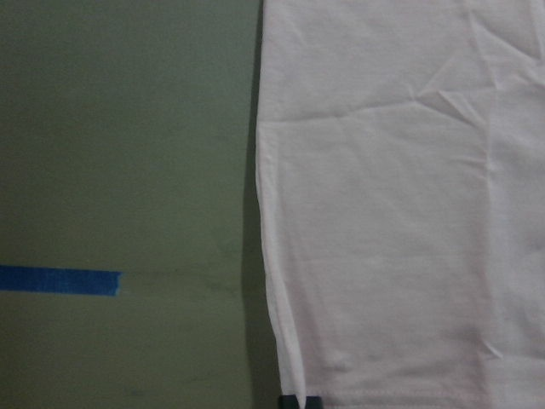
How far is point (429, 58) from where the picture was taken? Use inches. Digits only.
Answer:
7.6
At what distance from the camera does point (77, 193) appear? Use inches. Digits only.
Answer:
6.8
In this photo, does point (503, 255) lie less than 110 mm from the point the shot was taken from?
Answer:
No.
